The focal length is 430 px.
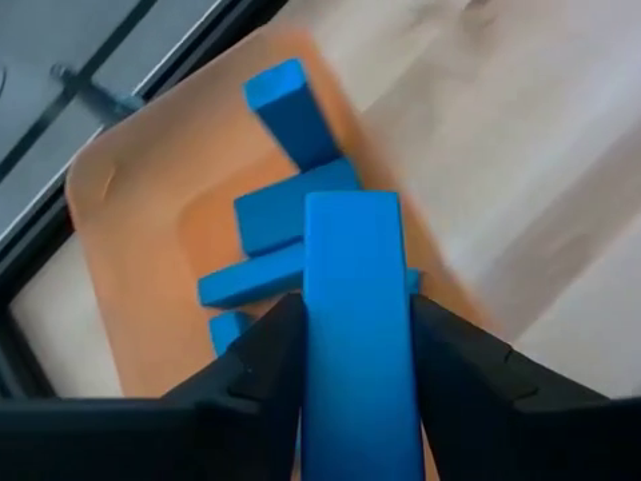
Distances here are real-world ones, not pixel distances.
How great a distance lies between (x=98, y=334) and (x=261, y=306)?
114 mm

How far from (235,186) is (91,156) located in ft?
0.248

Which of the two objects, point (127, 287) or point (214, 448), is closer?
point (214, 448)

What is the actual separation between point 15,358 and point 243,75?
0.693ft

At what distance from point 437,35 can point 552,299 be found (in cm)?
15.1

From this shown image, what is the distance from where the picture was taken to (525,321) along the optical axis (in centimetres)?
18.9

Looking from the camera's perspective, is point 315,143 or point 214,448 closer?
point 214,448

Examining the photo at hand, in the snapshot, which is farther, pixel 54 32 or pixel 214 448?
pixel 54 32

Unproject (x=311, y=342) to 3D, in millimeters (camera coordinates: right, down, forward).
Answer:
(-2, 22, 94)

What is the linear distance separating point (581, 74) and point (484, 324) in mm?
130

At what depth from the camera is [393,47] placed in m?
0.244

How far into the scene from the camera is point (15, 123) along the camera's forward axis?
168.6 cm

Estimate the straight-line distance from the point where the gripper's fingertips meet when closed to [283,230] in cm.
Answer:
9.6

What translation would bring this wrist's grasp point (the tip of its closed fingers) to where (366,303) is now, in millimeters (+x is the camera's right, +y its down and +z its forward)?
(2, -6, -12)

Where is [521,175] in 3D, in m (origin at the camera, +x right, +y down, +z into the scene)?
(0.095, -0.031, 0.206)

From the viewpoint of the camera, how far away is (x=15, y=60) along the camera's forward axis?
179.0cm

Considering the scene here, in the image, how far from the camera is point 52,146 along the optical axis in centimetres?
154.7

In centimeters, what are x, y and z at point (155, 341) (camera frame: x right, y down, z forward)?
(-7.5, 4.6, 19.4)

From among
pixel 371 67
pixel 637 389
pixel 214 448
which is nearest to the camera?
pixel 214 448

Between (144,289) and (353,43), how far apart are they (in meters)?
0.179

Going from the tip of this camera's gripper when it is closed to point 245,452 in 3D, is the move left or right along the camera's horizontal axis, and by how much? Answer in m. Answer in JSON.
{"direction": "left", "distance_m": 0.017}

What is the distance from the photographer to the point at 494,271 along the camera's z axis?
0.650 feet

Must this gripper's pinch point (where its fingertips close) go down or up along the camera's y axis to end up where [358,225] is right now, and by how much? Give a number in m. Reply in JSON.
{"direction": "up", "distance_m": 0.024}

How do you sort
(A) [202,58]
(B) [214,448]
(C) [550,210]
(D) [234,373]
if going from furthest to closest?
1. (A) [202,58]
2. (C) [550,210]
3. (D) [234,373]
4. (B) [214,448]

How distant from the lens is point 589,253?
0.620 feet

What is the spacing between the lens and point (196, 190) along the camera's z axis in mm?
251

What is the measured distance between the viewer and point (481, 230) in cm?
20.5
